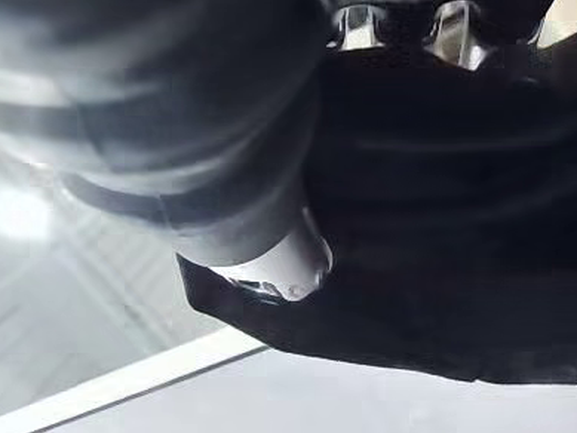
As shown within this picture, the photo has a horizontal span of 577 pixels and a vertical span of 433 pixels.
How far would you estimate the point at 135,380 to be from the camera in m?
0.69

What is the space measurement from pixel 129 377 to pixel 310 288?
2.234 feet

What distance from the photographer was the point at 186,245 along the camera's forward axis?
0.08 m

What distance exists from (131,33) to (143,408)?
2.395ft

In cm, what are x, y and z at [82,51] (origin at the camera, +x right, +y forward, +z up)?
(-1.9, 4.7, 1.5)

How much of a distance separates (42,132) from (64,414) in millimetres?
833

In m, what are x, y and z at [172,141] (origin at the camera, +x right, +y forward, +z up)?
(-0.014, 0.057, 0.009)

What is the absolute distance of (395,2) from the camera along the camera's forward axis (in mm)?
85

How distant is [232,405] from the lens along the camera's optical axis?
0.65 meters

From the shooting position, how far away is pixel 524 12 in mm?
109

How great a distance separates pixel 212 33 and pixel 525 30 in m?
0.10

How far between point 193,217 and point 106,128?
19 mm

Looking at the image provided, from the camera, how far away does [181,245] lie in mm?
77

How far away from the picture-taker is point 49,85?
0.166ft

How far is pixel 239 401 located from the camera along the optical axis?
25.44 inches

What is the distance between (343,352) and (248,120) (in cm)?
8.2

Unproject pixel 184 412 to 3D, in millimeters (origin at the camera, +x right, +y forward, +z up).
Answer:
(-153, 674, -294)

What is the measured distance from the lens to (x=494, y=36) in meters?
0.12
